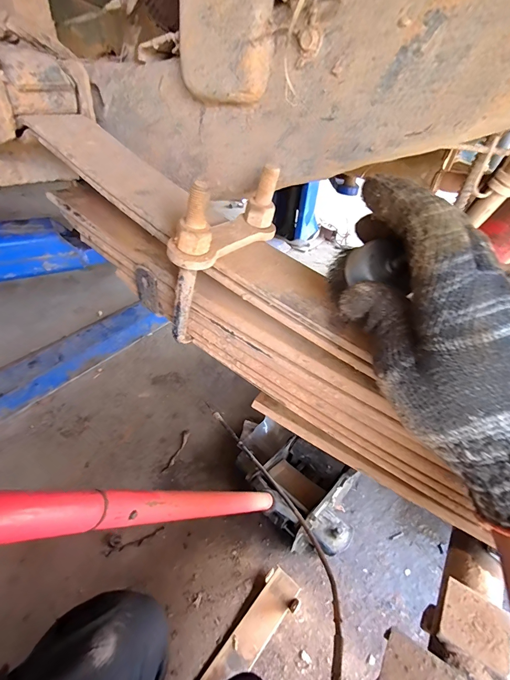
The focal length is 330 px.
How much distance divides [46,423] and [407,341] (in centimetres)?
115.4

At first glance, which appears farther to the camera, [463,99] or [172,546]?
[172,546]

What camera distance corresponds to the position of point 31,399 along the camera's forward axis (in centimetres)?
107.4

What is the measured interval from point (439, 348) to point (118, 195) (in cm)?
27.1

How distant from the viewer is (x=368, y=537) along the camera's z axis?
86.6 cm

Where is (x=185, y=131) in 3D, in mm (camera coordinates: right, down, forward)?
(-69, -206, 325)

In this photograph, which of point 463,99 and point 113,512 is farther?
point 113,512

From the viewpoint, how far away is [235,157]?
306 mm

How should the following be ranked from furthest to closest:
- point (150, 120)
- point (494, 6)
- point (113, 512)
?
point (150, 120)
point (113, 512)
point (494, 6)

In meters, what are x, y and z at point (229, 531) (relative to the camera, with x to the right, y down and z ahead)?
(-0.066, 0.489, 0.841)

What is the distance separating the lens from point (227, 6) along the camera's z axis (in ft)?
0.77

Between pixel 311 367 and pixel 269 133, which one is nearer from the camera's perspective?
pixel 311 367

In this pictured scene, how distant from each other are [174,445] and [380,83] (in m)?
1.00

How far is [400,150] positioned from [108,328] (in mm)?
1319

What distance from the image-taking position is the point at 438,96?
20.8 cm

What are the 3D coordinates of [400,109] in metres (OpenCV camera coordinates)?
(0.098, -0.155, 0.222)

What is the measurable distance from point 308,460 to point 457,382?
80.4 centimetres

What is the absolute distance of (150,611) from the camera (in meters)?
0.48

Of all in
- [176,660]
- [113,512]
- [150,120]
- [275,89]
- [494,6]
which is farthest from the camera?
[176,660]

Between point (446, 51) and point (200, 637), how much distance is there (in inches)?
36.82

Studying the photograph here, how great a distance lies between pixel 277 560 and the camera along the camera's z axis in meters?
0.80

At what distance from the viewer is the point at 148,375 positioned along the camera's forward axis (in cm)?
123.9

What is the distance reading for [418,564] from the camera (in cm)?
82.8
